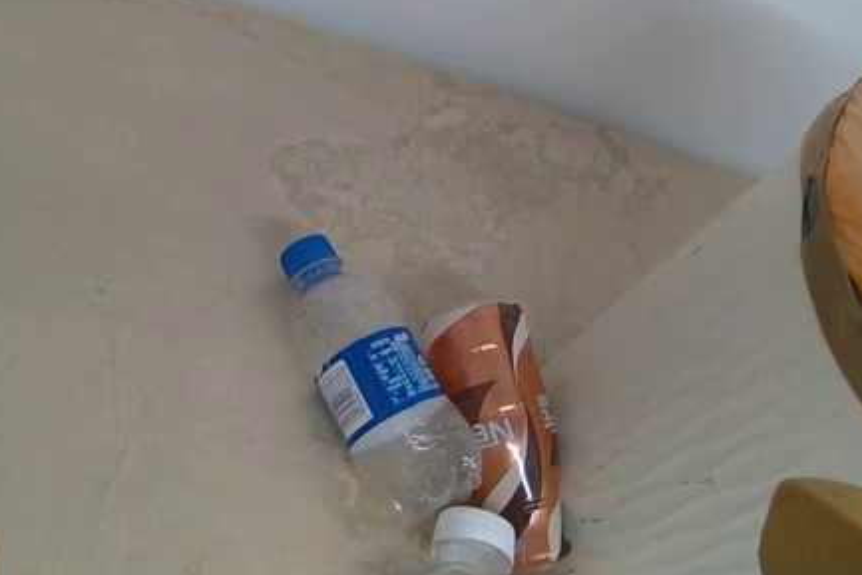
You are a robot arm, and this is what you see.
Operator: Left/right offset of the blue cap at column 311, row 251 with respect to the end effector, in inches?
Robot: 1.2 in to the left, approximately.
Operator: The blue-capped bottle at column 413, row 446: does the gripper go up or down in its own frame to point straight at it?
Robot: Move the gripper down.
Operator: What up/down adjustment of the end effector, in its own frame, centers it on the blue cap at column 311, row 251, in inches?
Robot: Move the gripper 4.8 in down.
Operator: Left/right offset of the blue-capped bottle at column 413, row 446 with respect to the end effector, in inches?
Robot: 0.8 in to the right, approximately.
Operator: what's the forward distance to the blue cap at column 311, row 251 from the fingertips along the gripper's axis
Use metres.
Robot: The blue cap at column 311, row 251 is 0.309 m ahead.
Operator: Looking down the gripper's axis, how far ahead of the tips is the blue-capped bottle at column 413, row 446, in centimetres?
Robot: Looks like 21.7 cm.
